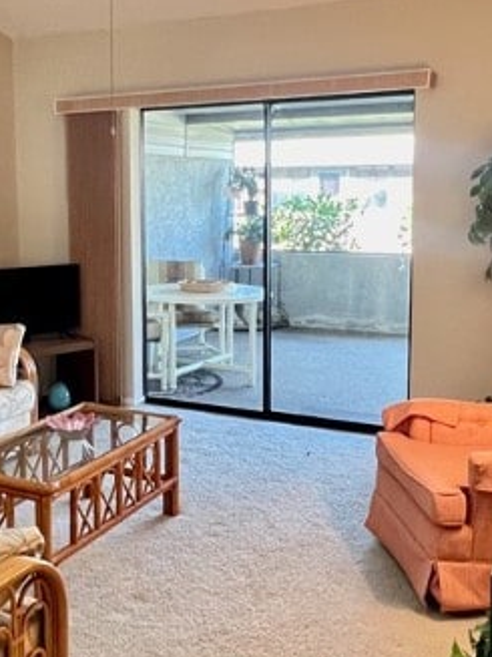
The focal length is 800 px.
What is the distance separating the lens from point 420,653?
2.75 meters

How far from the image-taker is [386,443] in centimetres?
343

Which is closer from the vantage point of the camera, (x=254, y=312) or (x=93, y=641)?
(x=93, y=641)

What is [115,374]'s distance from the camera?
18.0 feet

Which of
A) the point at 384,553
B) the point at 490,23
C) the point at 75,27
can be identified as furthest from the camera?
the point at 75,27

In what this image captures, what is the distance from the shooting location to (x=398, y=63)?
4.53 metres

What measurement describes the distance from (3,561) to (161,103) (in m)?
3.74

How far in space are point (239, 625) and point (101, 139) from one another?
3.46 metres

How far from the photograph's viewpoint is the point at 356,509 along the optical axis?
12.7 ft

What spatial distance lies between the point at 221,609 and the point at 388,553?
32.7 inches

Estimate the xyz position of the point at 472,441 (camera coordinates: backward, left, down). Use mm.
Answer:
(-3505, -930, 456)

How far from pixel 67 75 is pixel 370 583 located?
12.7 ft

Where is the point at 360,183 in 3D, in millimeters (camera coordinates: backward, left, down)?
(-4914, -683, -892)

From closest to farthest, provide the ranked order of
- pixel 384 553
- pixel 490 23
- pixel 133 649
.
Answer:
pixel 133 649 → pixel 384 553 → pixel 490 23

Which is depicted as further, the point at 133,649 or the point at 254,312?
the point at 254,312

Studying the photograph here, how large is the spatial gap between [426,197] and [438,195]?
0.21 feet

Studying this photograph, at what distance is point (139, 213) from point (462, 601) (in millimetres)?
3381

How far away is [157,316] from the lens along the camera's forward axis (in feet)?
18.6

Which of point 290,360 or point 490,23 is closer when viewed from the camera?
point 490,23

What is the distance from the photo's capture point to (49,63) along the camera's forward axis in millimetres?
5380

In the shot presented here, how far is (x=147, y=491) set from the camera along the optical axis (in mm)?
3555

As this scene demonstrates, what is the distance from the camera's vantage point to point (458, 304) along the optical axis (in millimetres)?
4611

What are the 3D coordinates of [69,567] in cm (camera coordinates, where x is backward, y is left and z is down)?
(-322, 72, 95)
